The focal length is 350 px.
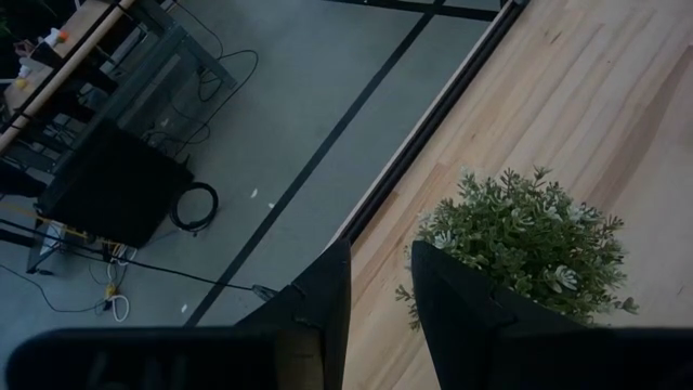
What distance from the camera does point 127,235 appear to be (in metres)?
2.24

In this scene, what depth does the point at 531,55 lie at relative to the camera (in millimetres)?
588

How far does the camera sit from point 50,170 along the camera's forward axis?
224.1cm

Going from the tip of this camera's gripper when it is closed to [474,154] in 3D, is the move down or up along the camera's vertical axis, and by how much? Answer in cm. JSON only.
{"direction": "up", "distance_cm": 8.8}

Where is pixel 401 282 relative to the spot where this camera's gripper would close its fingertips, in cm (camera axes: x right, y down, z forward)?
(6.7, 10.6, 41.0)

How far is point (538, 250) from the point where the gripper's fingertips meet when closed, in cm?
21.1

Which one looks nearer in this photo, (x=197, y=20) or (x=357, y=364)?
(x=357, y=364)

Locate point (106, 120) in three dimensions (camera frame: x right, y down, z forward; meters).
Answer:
(-1.475, -0.470, 2.113)

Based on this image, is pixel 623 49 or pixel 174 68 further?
pixel 174 68

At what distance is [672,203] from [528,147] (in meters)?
0.18

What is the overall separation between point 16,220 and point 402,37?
346.5 cm

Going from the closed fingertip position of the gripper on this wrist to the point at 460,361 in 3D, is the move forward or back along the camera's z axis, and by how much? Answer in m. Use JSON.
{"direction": "back", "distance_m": 0.037}

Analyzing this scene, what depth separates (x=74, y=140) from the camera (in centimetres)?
217.7

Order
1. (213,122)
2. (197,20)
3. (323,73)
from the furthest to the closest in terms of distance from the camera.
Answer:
1. (197,20)
2. (213,122)
3. (323,73)

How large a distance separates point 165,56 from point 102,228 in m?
1.19

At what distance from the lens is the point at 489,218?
29.0cm

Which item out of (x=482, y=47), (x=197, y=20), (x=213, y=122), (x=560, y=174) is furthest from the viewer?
(x=197, y=20)

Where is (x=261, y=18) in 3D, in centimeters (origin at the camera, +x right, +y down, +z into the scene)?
(-78.3, -160.3, 311.8)

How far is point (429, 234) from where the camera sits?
32.4 centimetres

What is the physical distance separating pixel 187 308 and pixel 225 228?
490 millimetres

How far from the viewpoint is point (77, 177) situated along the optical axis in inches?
76.34

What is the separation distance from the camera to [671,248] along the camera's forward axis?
0.39m

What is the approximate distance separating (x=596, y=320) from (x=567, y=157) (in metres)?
0.22

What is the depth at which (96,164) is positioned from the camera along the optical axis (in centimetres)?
198.7

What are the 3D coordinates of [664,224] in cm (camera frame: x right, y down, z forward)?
(36.7, 3.1, 40.4)

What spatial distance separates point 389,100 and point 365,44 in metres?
0.59

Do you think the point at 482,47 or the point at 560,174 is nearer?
the point at 560,174
